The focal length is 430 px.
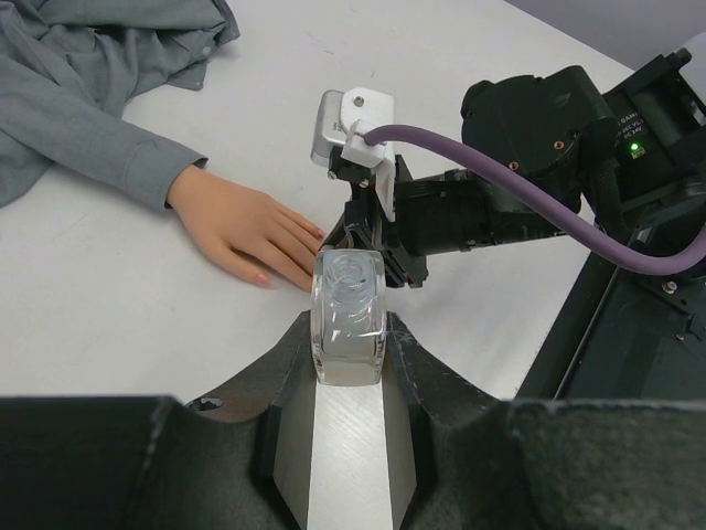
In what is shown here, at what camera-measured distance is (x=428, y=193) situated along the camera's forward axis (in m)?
0.296

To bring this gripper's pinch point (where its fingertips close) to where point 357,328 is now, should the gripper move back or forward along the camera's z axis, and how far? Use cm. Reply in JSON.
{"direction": "back", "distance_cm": 2.9}

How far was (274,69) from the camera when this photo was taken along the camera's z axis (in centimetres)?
55.1

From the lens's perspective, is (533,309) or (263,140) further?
(263,140)

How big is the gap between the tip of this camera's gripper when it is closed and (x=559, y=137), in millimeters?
136

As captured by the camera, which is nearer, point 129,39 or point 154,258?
point 154,258

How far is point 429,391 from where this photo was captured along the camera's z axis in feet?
0.274

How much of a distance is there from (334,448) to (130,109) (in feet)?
1.424

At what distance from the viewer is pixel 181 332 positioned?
394 millimetres

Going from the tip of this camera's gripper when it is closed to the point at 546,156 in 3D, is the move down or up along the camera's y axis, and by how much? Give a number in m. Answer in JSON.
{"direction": "up", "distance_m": 0.071}

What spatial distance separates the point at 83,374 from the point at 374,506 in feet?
0.890

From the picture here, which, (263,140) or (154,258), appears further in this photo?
(263,140)

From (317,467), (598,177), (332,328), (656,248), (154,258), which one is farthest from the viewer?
(656,248)

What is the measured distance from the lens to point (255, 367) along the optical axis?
0.318 feet

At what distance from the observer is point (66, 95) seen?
41.2 cm

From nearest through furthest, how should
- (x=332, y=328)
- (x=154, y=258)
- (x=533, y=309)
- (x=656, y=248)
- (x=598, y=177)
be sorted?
(x=332, y=328) → (x=598, y=177) → (x=154, y=258) → (x=533, y=309) → (x=656, y=248)

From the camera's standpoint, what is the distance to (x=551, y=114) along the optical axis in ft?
0.675

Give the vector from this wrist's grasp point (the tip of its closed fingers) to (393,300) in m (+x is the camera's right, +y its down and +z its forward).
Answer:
(0.039, 0.012, 0.284)

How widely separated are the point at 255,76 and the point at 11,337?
1.269ft

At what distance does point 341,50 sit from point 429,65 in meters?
0.122

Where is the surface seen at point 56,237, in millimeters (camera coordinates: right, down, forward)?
(-292, -33, 418)

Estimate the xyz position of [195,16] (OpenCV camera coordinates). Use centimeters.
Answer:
(-18.8, -30.0, 50.2)

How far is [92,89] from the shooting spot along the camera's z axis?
459 millimetres

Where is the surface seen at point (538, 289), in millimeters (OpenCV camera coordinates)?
(195, 19, 459)

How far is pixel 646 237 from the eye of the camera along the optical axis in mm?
492

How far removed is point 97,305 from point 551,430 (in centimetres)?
44.2

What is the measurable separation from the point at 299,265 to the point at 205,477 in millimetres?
382
